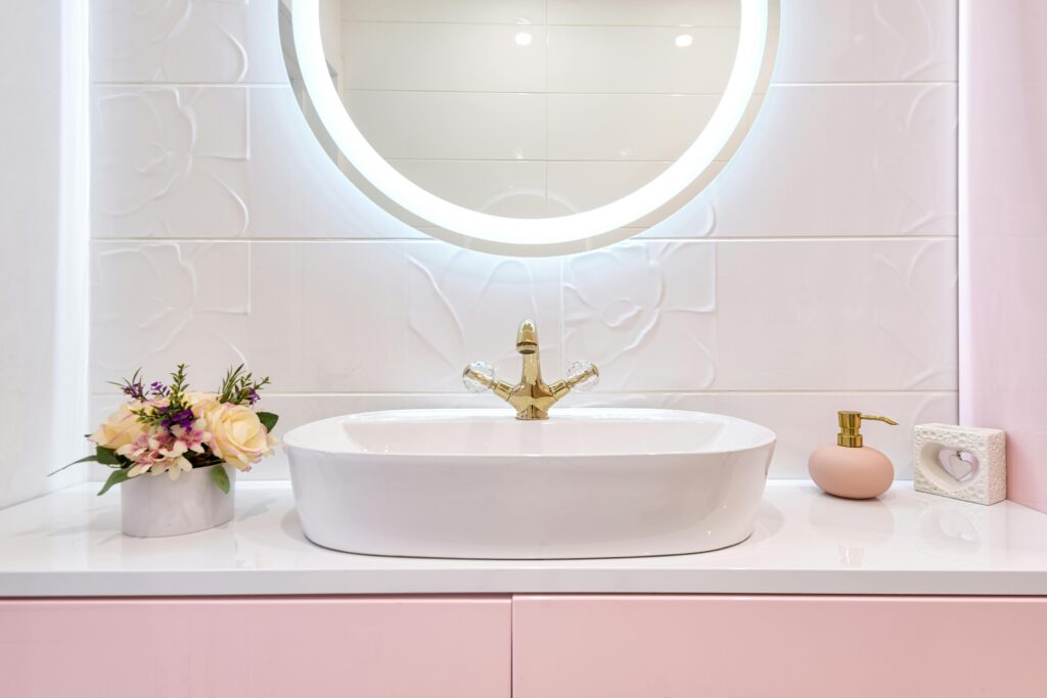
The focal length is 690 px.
closest to lens, the white decorative block or the flower bouquet - The flower bouquet
closest to lens, the sink basin or the pink soap dispenser - The sink basin
closest to lens, pixel <568, 68> or the white ceramic vase - The white ceramic vase
depth at pixel <755, 334> - 114cm
